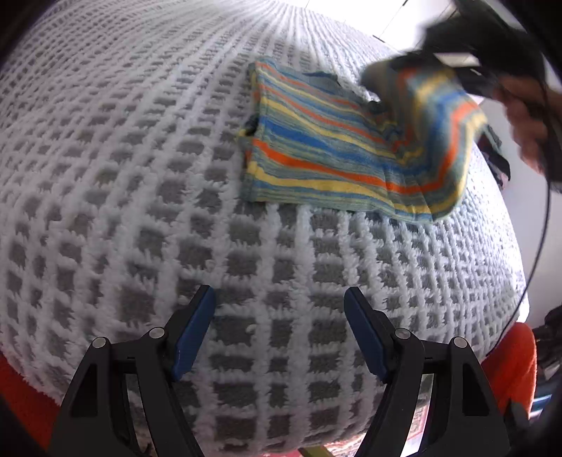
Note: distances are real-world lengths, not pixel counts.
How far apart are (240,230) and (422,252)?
18.1 cm

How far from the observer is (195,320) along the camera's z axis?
0.268 ft

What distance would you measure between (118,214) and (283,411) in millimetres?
156

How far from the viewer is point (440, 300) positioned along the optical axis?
0.17 metres

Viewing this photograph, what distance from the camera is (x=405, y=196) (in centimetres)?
19.8

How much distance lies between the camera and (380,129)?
0.822 feet

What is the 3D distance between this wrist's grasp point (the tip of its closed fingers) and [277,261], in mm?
17

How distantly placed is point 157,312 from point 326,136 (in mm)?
203

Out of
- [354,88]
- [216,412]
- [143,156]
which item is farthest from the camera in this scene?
[354,88]

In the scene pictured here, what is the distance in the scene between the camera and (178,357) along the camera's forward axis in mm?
62

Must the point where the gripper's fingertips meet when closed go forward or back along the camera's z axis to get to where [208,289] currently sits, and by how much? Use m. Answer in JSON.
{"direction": "back", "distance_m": 0.030}

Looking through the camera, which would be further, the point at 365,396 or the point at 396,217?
the point at 396,217

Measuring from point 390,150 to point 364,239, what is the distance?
143 mm

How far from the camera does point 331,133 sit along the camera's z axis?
0.668ft

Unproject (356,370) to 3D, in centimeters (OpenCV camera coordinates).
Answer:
(5.3, 9.5, 11.9)

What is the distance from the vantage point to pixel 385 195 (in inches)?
7.36

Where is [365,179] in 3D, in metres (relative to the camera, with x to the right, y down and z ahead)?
(0.080, -0.048, 0.185)

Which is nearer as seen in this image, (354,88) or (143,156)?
(143,156)

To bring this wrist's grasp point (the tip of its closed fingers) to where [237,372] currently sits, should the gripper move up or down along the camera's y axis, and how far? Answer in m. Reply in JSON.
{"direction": "down", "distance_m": 0.042}

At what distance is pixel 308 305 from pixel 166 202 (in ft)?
0.37

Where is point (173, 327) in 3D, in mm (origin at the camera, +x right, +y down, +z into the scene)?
(-42, 38, 73)

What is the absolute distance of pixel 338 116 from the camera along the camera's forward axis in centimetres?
22.9

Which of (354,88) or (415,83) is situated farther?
(354,88)

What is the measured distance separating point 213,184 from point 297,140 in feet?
0.27

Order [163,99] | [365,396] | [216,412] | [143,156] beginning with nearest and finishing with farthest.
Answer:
[216,412]
[365,396]
[143,156]
[163,99]

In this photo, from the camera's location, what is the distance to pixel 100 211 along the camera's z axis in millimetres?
105

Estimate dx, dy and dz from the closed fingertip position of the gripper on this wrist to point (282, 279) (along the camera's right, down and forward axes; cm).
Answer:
(0.3, -0.5, 0.0)
